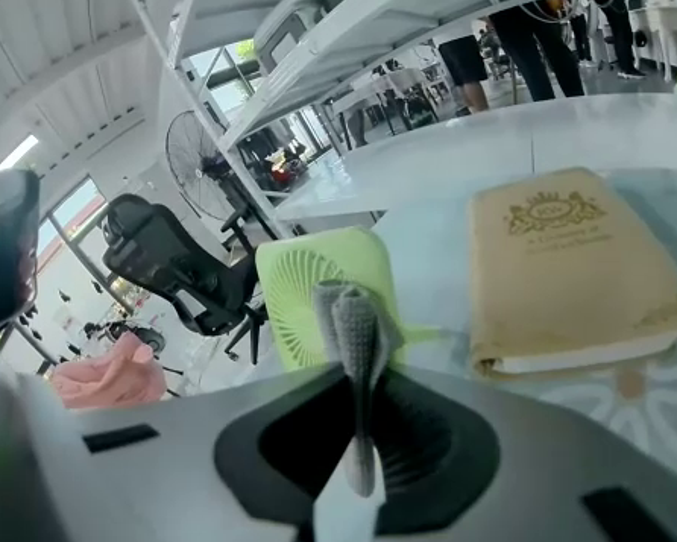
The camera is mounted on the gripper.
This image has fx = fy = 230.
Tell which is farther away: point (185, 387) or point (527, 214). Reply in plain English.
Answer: The more distant is point (185, 387).
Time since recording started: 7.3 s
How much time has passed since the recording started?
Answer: 7.3 seconds
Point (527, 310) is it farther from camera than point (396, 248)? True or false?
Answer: false
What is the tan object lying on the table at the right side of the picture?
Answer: It is a tan book or notebook with a crest on its cover.
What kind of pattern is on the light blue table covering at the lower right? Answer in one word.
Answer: Floral
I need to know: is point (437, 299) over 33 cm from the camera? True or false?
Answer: false
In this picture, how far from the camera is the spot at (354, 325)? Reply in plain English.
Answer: I'd say 9.3 cm.
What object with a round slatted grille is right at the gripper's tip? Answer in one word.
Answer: Fan
